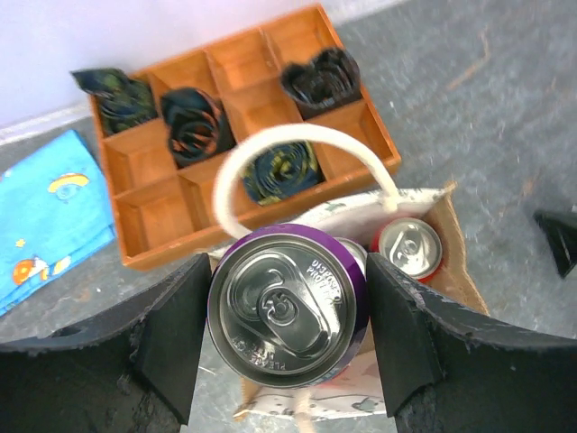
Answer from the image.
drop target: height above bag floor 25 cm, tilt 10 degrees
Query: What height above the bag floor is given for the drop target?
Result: 25 cm
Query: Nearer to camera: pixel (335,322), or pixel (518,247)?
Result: pixel (335,322)
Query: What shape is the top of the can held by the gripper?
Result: The top of the can is round.
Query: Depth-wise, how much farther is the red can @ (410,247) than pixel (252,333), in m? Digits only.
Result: 0.182
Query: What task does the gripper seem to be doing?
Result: It seems to be moving a drink can into or out of a bag.
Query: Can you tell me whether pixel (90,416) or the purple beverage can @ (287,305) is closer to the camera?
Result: pixel (90,416)
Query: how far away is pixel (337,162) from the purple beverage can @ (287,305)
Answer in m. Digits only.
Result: 0.354
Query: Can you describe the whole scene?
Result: A gripper with two dark fingers holds a drink can with a purple edge above an open bag with a pale handle, and a red can is inside the bag. Behind the bag is an orange-brown divided box with some rolled or folded dark cloth items in its compartments. A blue cloth with a colourful print lies to the left on a grey surface.
